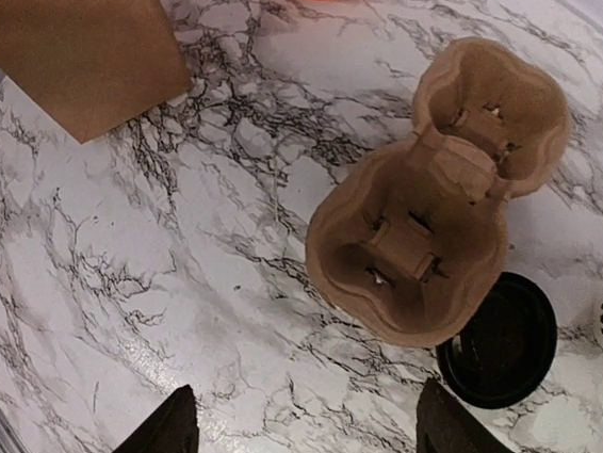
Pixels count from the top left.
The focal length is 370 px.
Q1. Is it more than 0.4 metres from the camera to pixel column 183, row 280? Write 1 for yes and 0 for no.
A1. 0

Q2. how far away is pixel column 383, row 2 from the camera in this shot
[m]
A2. About 0.298 metres.

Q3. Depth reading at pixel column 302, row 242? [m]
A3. Roughly 0.258 metres.

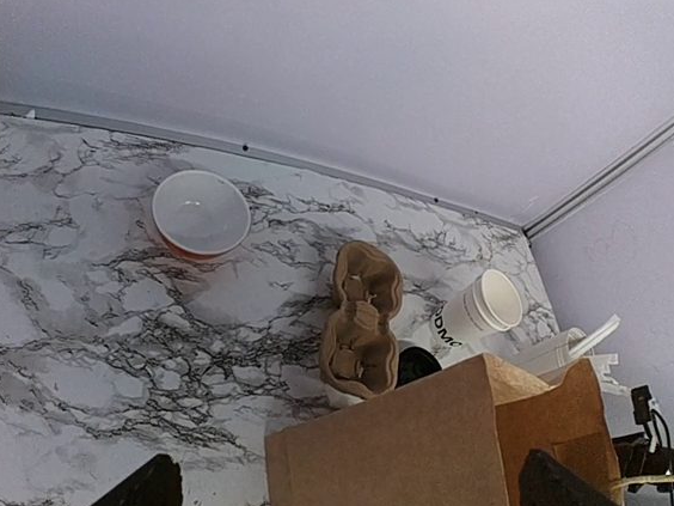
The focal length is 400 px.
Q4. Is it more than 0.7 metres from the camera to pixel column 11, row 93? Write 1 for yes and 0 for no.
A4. 0

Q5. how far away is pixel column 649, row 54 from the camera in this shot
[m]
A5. About 0.514 metres.

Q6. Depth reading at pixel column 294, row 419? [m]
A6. Roughly 0.428 metres.

